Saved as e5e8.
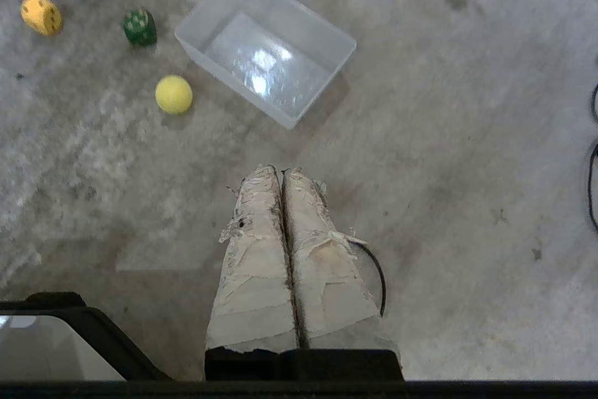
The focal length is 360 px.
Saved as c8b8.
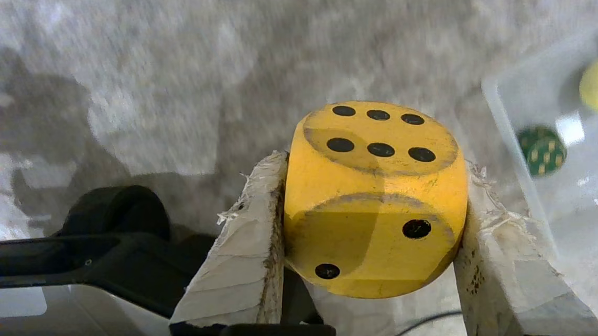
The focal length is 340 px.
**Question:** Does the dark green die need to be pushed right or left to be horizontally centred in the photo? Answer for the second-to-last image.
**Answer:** right

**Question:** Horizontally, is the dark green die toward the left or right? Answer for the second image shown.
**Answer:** right

